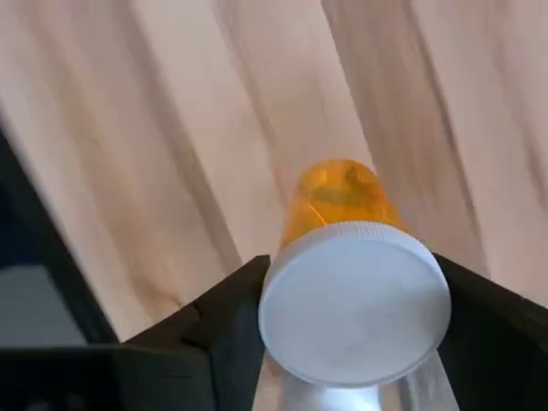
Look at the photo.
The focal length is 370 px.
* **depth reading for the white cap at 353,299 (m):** 0.078
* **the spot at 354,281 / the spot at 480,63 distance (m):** 0.151
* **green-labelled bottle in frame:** No
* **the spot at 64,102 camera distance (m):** 0.207
